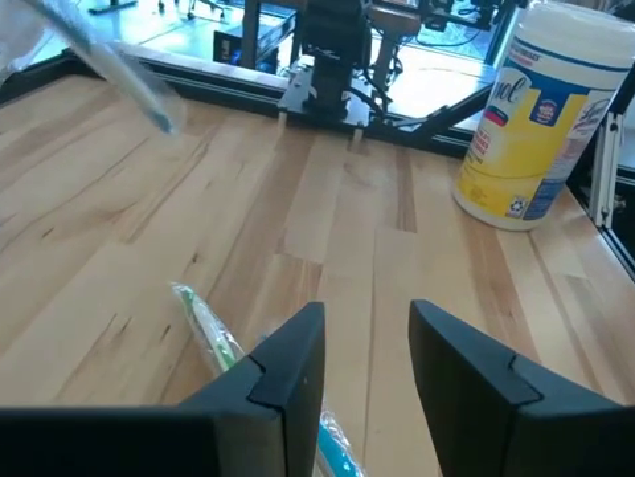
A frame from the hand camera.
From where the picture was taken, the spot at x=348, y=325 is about 32 cm away.
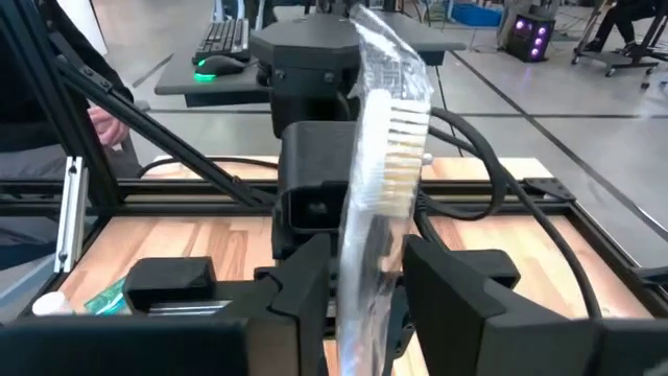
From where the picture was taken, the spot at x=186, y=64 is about 90 cm away.
